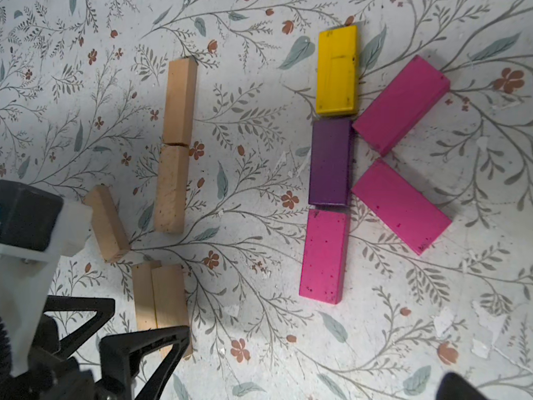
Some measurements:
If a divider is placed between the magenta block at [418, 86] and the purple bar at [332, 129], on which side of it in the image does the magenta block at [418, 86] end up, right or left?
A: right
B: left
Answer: A: right
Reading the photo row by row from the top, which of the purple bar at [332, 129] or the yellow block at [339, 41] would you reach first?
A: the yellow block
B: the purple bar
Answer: A: the yellow block
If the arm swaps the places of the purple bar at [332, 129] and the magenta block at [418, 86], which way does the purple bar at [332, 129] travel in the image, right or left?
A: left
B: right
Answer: B: right
